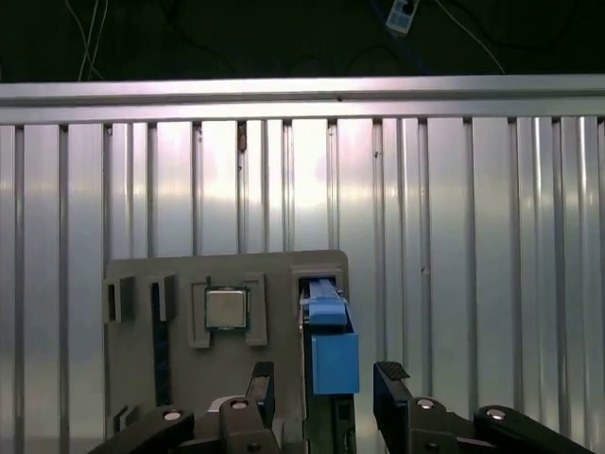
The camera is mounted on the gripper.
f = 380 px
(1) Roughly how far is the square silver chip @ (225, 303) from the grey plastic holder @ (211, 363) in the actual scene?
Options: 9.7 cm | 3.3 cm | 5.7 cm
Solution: 5.7 cm
